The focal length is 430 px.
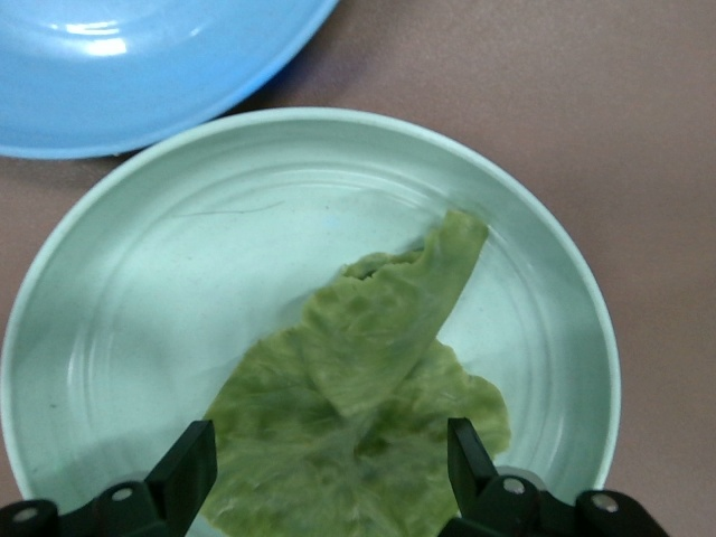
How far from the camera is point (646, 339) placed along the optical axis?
0.538ft

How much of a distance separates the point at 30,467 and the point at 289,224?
0.112m

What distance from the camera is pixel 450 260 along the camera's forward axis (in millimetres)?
142

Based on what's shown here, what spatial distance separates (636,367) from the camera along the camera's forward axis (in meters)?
0.167

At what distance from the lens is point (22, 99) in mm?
131

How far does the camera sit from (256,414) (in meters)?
0.150

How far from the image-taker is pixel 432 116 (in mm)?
144

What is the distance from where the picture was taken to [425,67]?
141 mm

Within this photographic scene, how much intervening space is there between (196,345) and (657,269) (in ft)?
0.561

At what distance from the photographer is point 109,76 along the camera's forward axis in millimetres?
138

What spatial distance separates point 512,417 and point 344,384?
0.214 feet

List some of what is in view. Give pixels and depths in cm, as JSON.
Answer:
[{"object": "lettuce", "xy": [359, 392], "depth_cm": 14.8}, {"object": "blue plate", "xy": [147, 56], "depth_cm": 13.9}, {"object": "pale green plate", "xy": [134, 223], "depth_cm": 13.7}]

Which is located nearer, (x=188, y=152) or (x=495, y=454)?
(x=188, y=152)

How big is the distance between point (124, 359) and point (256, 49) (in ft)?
0.372

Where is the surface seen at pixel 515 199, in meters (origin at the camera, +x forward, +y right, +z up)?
(0.134, 0.048, 0.022)

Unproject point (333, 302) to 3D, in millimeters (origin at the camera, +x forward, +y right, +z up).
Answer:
(144, -9, -11)
